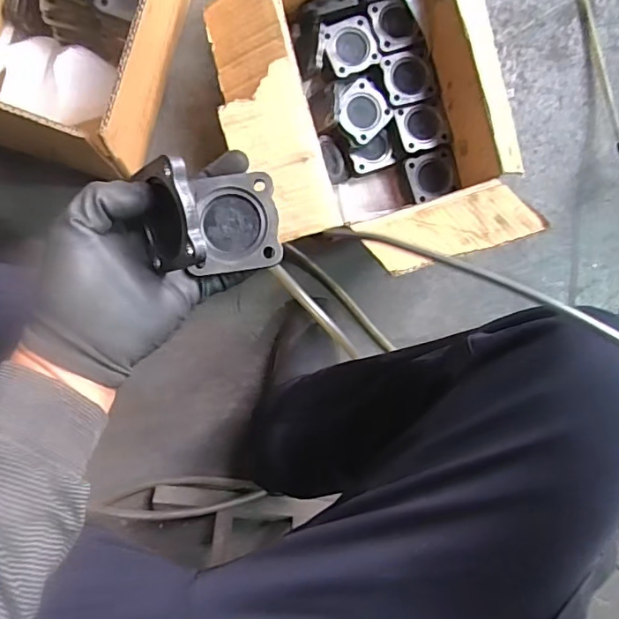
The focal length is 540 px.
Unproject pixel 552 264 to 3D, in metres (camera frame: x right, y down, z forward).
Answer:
(0.365, -0.067, 0.818)

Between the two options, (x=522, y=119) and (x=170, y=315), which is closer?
(x=170, y=315)

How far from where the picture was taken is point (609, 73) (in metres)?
0.850

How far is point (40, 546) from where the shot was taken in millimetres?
297

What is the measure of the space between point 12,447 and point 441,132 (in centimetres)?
65.2

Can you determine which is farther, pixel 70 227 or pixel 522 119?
pixel 522 119

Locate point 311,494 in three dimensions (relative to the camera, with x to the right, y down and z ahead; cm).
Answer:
(0.3, 21.1, 62.2)

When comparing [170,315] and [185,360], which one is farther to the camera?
[185,360]

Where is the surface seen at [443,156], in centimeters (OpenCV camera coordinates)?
(18.7, -21.3, 75.8)

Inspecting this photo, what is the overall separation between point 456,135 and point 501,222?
7.32 inches

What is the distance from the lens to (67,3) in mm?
651

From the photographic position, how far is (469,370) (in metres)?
0.409

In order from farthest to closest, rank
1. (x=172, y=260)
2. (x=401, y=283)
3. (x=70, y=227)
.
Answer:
1. (x=401, y=283)
2. (x=172, y=260)
3. (x=70, y=227)

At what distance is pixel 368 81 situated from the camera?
741 mm

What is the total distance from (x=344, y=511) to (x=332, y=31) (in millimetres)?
624

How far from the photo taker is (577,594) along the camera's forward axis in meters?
0.365

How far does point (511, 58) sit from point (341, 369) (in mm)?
582

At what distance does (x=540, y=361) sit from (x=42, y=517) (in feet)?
1.029

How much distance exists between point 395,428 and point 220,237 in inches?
8.63

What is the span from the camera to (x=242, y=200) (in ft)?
1.286

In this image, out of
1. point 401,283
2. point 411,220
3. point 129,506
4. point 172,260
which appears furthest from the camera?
point 401,283

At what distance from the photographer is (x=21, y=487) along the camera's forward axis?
292 mm

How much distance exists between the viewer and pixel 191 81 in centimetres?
76.2
